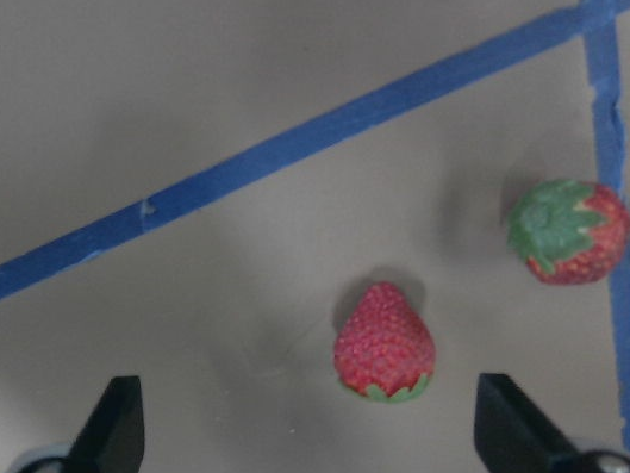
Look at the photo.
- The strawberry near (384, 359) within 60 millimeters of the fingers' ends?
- yes
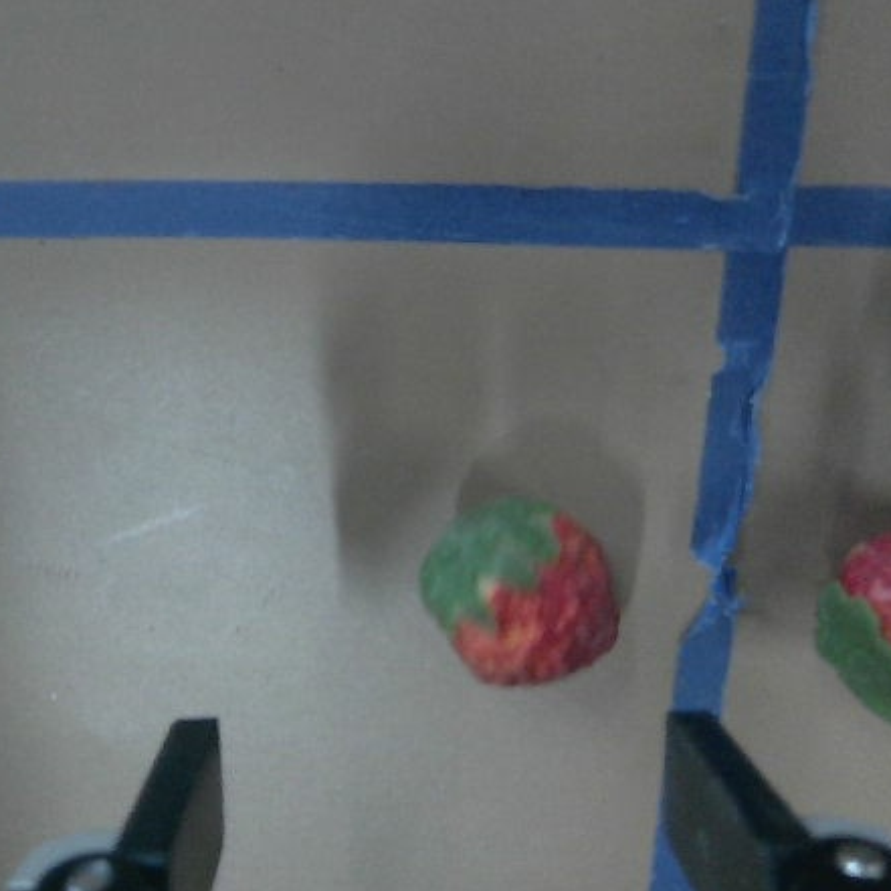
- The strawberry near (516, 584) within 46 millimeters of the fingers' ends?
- yes
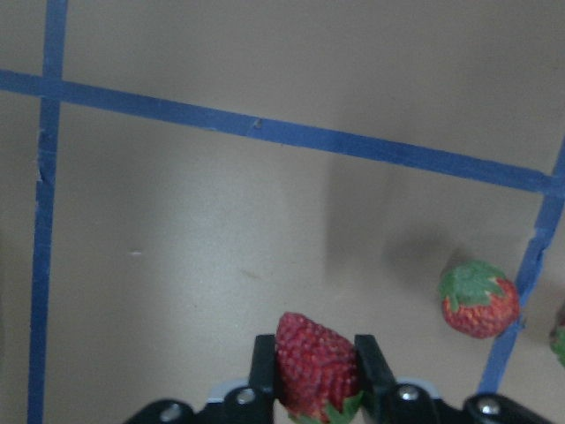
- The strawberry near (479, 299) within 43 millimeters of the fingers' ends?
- no
